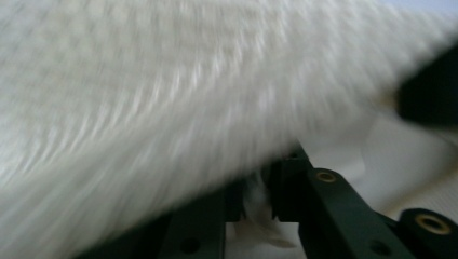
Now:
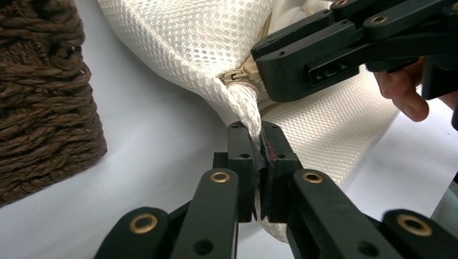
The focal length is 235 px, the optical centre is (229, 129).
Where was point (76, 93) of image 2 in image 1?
moved
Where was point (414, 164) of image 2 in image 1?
out of view
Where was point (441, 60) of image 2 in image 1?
moved
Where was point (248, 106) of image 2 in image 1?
moved
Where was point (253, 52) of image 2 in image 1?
moved
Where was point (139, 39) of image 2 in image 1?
out of view
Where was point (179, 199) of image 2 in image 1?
out of view
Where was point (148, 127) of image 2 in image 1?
out of view
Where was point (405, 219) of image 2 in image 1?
on the gripper
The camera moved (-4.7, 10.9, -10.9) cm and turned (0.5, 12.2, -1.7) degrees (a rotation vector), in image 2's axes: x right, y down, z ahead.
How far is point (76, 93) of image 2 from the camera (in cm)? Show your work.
In image 1: it moved, so can't triangulate
Depth by eye ≈ 8.6 cm
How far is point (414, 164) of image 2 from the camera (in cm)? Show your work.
In image 1: out of view, so can't triangulate
Depth by eye ≈ 20.7 cm
